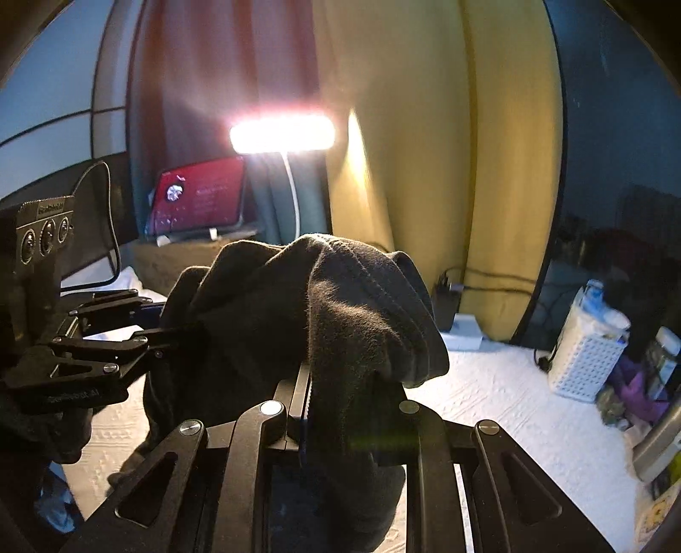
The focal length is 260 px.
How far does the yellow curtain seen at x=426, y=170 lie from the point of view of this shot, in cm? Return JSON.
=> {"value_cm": 31.5}
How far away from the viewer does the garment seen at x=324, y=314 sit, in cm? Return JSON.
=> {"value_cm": 9.5}
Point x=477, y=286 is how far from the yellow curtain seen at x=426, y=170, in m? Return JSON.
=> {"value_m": 0.195}
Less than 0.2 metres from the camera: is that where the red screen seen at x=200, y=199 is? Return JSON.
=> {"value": false}
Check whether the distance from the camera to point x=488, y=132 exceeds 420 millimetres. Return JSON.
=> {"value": false}
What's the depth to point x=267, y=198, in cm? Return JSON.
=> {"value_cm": 47.1}
